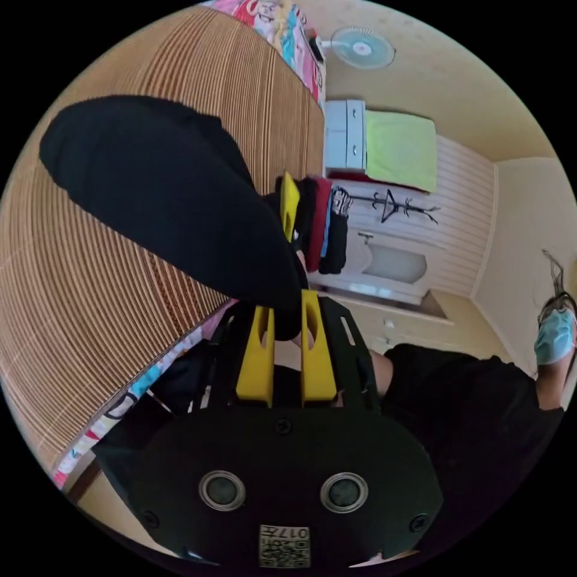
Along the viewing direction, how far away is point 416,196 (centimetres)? 167 centimetres
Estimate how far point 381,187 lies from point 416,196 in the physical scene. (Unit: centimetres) 51 centimetres
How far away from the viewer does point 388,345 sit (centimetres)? 127 centimetres
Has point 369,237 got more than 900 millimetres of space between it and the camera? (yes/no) yes
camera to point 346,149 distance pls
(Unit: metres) 1.41 metres
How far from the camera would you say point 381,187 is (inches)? 70 inches
